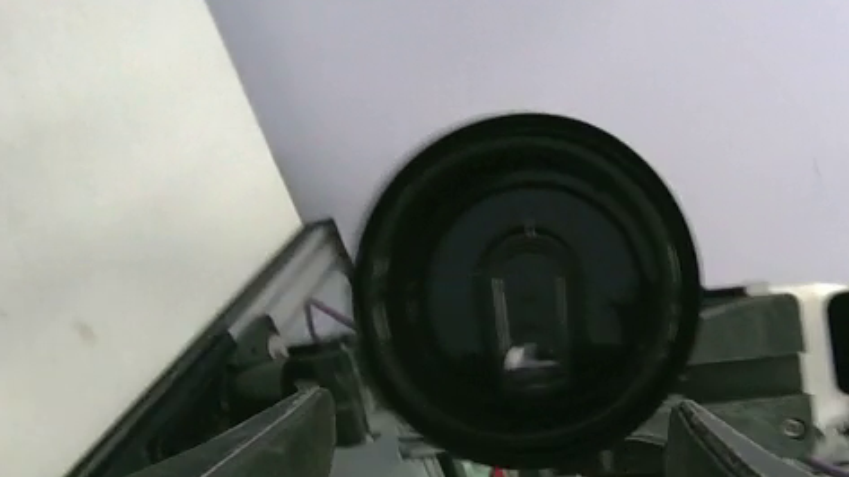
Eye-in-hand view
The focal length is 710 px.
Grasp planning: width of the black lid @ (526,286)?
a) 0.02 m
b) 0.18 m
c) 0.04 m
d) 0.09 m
d)
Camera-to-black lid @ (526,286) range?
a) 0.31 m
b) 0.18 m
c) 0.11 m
b)
